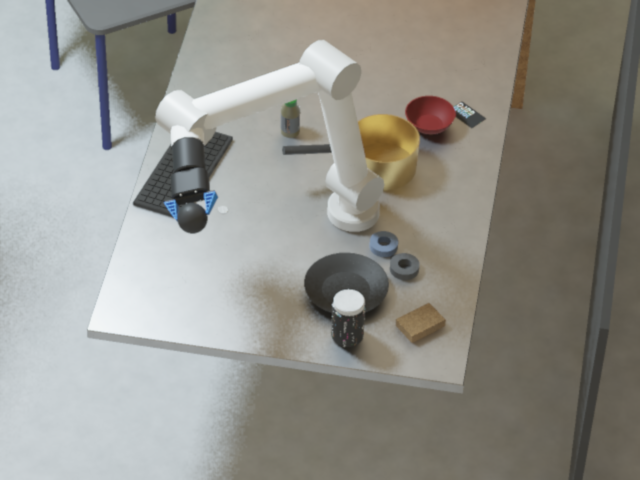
[request] What's the distance from my viewpoint to the surface at <150, 180>? Answer in a sentence.
[reply] From the look of it, the surface at <150, 180> is 527 cm from the camera.
[request] Tell me: the ball at <192, 218> or the bowl at <430, 114>, which is nearer the camera? Answer in a sentence.
[reply] Comparing the ball at <192, 218> with the bowl at <430, 114>, the nearer to the camera is the ball.
[request] Depth of the pot at <381, 148> from the viewer? Answer in a sentence.
[reply] The pot at <381, 148> is at a depth of 539 cm.
[request] Taking 300 cm as the threshold, is the surface at <73, 28> beyond it from the camera? Yes or no?
[reply] Yes
